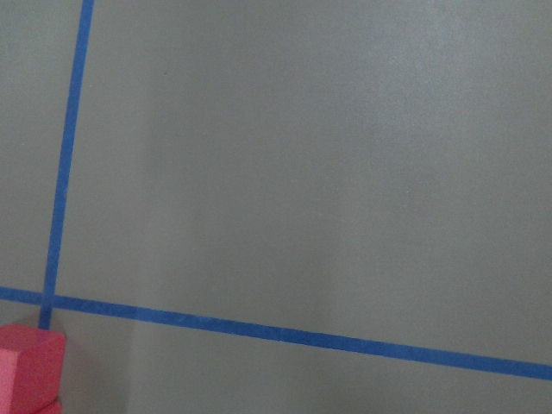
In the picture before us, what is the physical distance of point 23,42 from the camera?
32.8 cm

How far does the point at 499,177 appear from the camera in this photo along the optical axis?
27.9 cm

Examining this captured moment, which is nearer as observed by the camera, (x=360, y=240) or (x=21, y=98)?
(x=360, y=240)

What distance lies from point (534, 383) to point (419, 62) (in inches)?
9.32

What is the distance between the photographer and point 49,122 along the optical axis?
321 millimetres

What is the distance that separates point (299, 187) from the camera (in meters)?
0.29

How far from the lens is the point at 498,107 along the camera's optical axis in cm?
28.2

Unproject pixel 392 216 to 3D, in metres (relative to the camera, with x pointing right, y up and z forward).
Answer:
(0.083, -0.008, 0.286)

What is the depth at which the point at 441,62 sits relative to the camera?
11.37 inches

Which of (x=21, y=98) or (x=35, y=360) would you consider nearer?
(x=35, y=360)

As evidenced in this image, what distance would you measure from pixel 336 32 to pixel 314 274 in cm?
18.2

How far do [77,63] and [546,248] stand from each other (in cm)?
37.9

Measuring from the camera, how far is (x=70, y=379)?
0.998 feet

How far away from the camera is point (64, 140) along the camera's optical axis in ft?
1.04

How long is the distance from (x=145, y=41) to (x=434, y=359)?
0.32 metres

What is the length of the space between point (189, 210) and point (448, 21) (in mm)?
237

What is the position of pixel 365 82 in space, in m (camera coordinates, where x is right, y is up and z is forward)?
(0.066, 0.091, 0.294)

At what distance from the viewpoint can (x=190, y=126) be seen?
0.31m

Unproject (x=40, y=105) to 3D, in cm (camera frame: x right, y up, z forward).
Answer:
(-19.1, 8.1, 32.3)

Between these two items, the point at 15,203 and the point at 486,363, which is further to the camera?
the point at 15,203

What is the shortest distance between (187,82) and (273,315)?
19.0 centimetres
